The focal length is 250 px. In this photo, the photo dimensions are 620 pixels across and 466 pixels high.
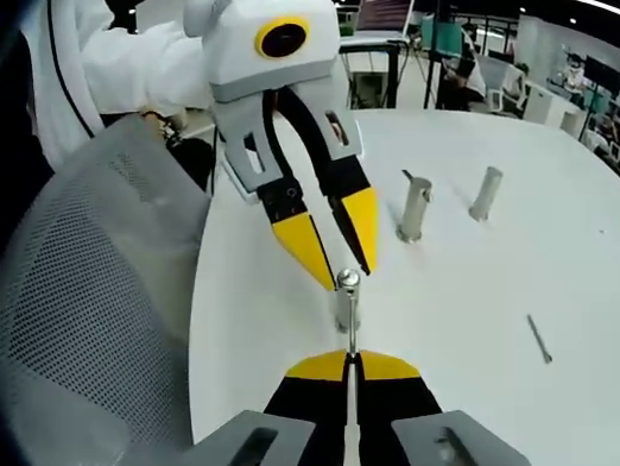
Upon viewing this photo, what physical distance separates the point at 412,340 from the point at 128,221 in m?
0.276

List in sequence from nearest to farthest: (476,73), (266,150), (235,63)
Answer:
(235,63)
(266,150)
(476,73)

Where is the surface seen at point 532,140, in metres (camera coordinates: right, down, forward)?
(0.573, -0.254, 0.433)

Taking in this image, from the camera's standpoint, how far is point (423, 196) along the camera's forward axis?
0.198m

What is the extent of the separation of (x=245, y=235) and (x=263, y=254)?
0.038 m

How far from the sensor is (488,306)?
17.3 centimetres

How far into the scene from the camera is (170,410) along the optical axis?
14.6cm

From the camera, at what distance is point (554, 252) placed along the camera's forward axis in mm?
197

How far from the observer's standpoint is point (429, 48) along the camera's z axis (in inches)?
51.90

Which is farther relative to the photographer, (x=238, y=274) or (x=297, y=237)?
(x=238, y=274)

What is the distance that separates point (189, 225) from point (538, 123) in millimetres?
3491

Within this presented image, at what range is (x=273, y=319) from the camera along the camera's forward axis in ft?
0.638

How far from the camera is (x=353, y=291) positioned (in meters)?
0.141

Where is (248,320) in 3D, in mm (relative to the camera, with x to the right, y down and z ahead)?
(-52, 71, 196)

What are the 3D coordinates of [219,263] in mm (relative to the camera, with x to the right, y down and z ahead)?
(-93, 30, 243)

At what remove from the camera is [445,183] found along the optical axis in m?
0.304

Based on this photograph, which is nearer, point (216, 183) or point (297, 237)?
point (297, 237)

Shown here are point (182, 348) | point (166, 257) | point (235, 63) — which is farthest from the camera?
point (166, 257)

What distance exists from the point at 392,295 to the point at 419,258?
51mm

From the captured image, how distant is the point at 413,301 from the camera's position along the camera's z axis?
19.1 centimetres

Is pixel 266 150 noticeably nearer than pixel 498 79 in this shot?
Yes

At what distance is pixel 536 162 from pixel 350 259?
1.569 ft

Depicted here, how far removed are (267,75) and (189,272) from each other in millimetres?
215
